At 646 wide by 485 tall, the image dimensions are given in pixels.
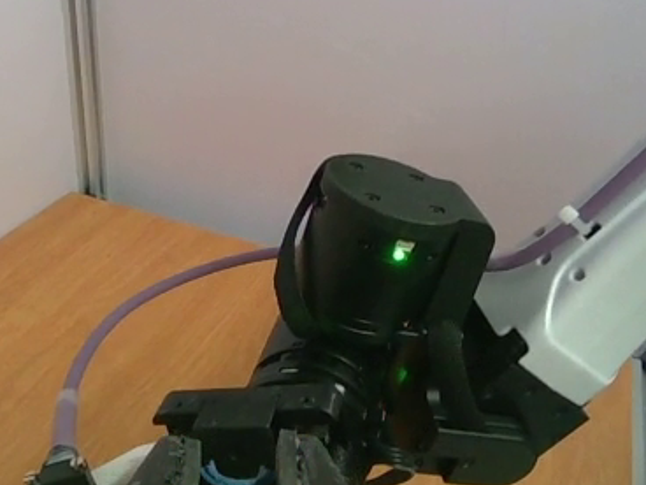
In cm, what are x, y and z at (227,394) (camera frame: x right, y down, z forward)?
(-3.3, 5.1, 23.2)

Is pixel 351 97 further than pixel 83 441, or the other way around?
pixel 351 97

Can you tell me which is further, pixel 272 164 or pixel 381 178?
pixel 272 164

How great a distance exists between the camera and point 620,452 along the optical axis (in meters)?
0.622

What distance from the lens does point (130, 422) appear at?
0.580 m

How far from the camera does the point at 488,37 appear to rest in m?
0.690

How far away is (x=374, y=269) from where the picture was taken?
260 mm

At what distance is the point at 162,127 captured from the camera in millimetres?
864

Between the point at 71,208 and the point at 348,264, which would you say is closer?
the point at 348,264

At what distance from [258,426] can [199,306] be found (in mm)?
522

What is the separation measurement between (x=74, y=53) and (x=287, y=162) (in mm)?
305

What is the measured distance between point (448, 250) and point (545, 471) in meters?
0.395

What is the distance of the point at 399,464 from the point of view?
0.989 ft

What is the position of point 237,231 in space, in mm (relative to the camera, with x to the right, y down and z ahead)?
(-113, -15, 897)

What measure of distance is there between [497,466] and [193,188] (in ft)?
2.152

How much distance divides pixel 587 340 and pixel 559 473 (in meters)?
0.339

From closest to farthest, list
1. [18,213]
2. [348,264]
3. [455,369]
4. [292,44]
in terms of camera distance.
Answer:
[348,264], [455,369], [292,44], [18,213]

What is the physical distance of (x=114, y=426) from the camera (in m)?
0.575

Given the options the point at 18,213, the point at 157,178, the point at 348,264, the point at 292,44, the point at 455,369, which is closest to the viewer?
the point at 348,264

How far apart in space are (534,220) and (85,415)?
499mm

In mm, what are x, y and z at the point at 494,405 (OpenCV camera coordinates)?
(71, 69, 303)

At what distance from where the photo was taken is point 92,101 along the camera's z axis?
871 millimetres

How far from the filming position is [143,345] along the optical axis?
665mm
